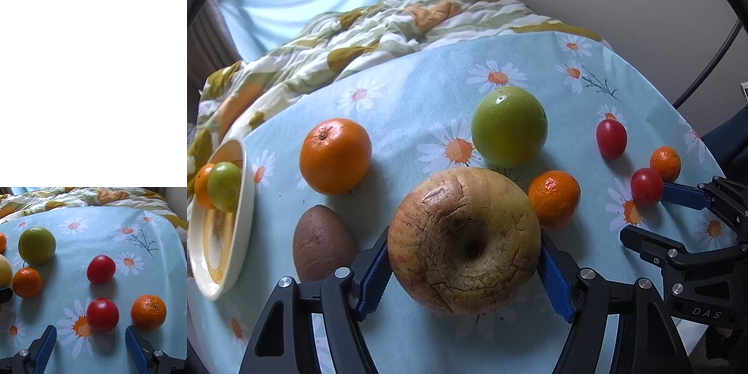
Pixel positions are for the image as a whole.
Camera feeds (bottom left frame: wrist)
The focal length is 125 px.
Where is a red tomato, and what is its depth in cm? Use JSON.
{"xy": [102, 314], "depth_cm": 10.9}
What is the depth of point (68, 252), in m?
0.176
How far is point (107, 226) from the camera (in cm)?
19.7
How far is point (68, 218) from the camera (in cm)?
22.0
